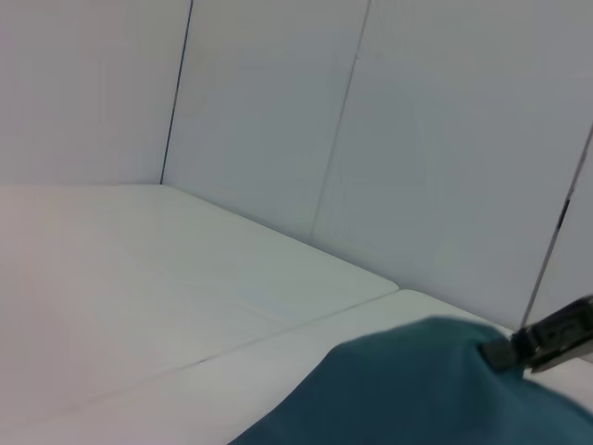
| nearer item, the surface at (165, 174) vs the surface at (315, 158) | The surface at (315, 158). |
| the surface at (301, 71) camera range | 1024 mm. |
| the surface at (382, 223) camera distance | 953 mm. |
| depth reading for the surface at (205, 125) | 1156 mm. |
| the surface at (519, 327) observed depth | 831 mm. |
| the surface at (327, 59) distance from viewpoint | 993 mm. |
